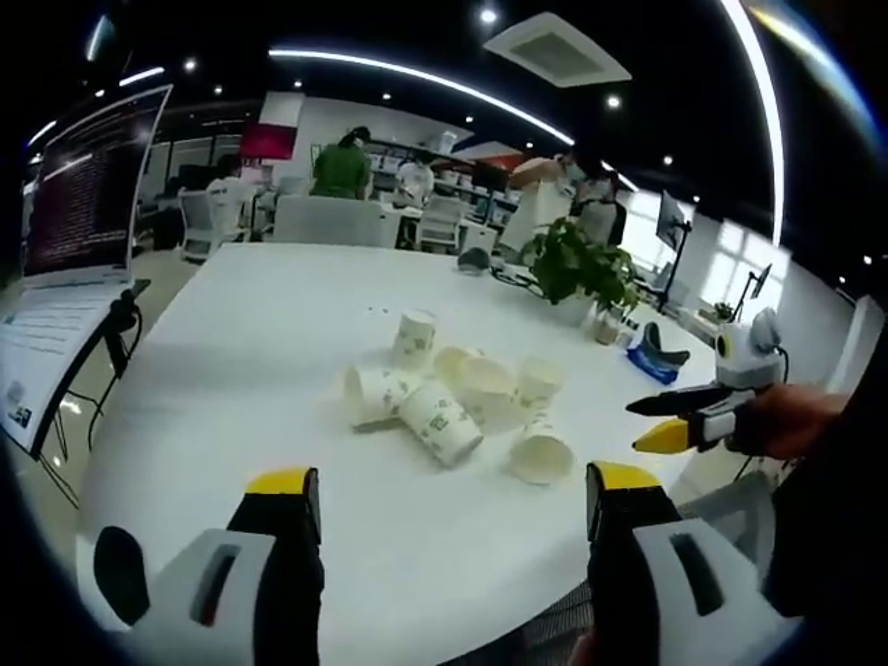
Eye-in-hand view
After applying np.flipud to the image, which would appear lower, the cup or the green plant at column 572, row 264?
the green plant

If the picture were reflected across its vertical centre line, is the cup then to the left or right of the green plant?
right

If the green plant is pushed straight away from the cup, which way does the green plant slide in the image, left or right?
right

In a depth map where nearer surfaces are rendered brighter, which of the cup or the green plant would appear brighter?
the cup

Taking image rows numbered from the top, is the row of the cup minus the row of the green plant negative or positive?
positive

